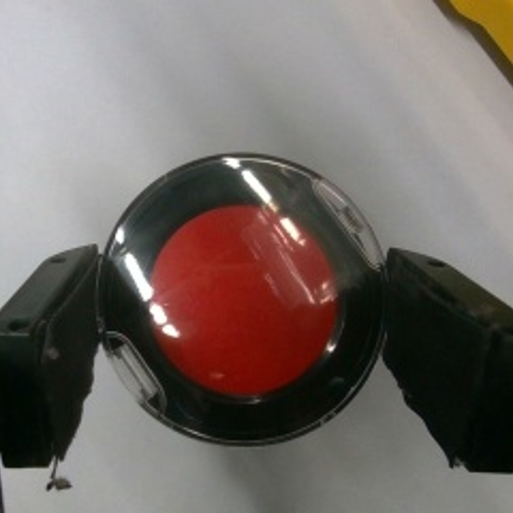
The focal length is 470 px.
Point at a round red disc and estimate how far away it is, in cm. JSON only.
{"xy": [242, 300], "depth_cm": 8.2}
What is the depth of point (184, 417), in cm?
8.1
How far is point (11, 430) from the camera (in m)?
0.07
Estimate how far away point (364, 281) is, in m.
0.08
